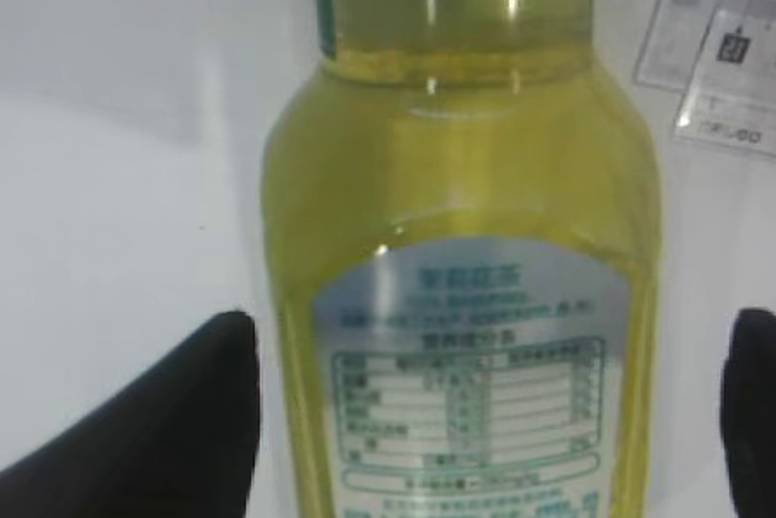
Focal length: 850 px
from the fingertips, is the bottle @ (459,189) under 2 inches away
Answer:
yes
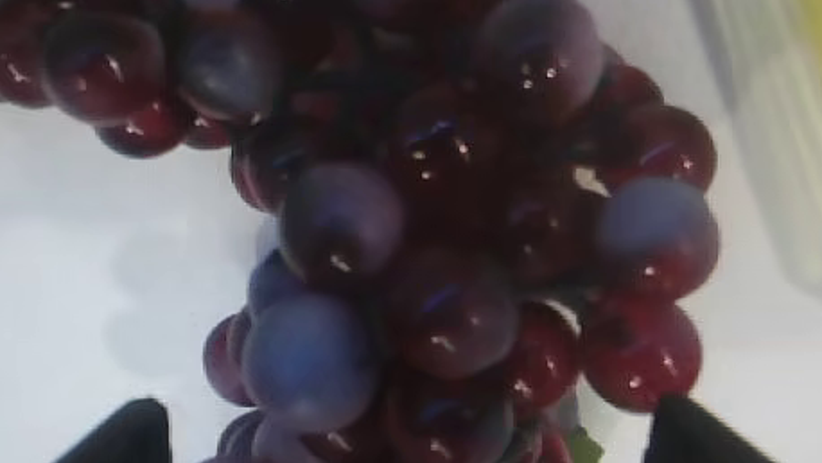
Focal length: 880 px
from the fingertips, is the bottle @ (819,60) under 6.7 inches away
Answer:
yes
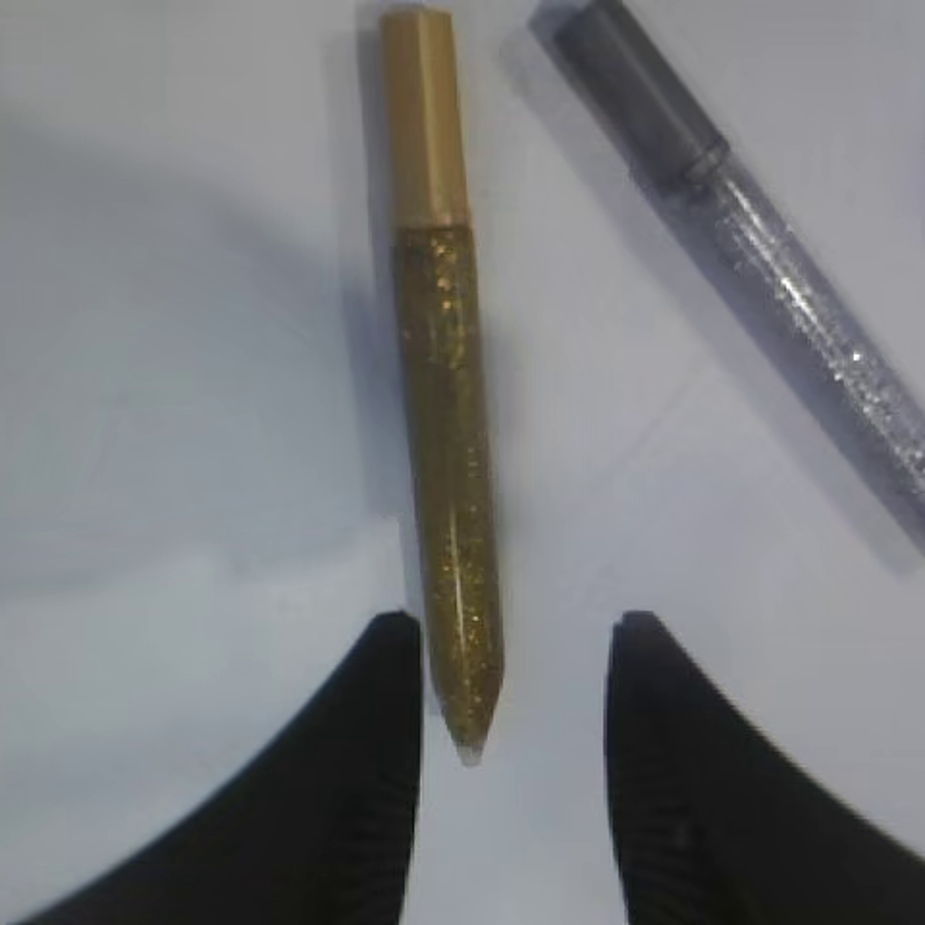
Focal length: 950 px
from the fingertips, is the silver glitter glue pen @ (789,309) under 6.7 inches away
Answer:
yes
